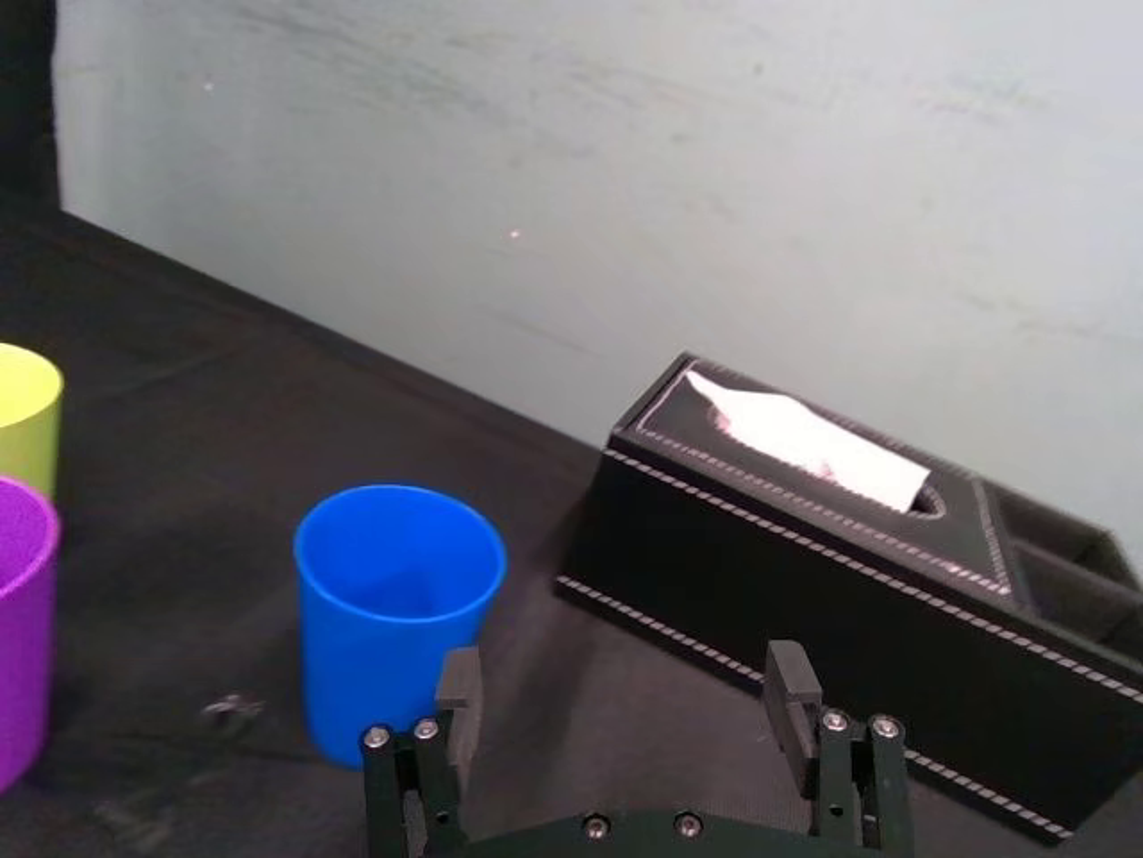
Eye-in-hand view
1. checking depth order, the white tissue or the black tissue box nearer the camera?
The black tissue box.
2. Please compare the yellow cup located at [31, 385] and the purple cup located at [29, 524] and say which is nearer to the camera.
The purple cup.
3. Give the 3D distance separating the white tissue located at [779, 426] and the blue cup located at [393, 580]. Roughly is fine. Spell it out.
One hundred ninety-one millimetres.
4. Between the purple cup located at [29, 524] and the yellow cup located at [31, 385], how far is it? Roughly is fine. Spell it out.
Seventy-nine millimetres.
